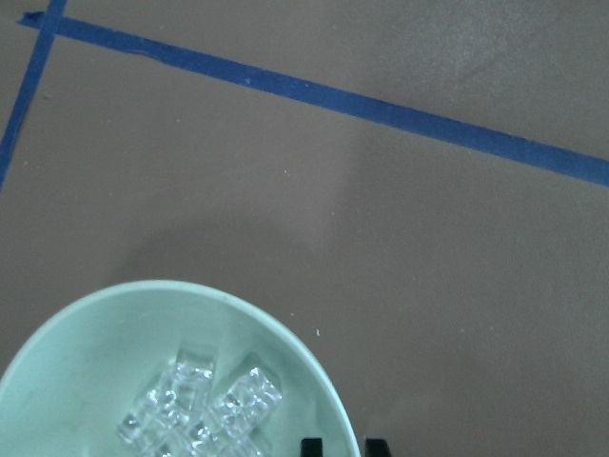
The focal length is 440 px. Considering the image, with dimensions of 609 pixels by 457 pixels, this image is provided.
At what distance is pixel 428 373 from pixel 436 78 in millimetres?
126

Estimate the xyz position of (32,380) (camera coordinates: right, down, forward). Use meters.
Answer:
(-0.105, 0.059, 0.169)

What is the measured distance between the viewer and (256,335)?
18.6 centimetres

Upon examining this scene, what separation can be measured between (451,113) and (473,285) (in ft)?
0.240

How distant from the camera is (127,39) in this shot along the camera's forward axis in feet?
0.706

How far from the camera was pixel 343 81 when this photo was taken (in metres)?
0.197

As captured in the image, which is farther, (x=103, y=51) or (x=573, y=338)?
(x=103, y=51)

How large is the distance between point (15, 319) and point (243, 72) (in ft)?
0.533

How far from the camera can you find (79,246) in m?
0.211

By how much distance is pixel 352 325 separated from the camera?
189 mm

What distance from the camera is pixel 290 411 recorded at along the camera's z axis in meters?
0.186

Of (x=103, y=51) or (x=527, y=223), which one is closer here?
(x=527, y=223)

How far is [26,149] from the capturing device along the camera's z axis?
220 mm

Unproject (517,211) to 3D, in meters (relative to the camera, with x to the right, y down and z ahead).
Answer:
(0.087, -0.006, 0.182)

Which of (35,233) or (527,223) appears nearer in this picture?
(527,223)

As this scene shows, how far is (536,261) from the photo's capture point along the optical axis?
179 millimetres

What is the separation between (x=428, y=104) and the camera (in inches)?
7.50

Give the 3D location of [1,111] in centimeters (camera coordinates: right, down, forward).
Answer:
(-15.6, -5.9, 22.4)

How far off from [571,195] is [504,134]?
0.036 meters

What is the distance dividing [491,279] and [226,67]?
0.495 ft
